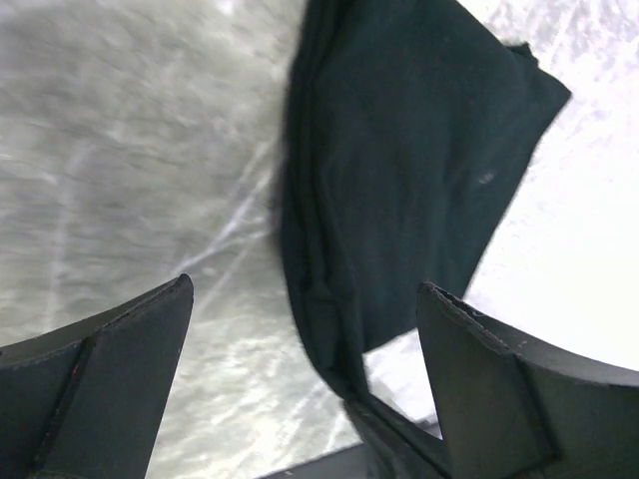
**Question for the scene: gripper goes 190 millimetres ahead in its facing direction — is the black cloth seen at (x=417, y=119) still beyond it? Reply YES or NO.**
NO.

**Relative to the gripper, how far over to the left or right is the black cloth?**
Right 64 millimetres.

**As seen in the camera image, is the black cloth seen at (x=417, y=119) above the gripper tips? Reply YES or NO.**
YES.

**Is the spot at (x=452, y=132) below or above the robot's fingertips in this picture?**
Above.

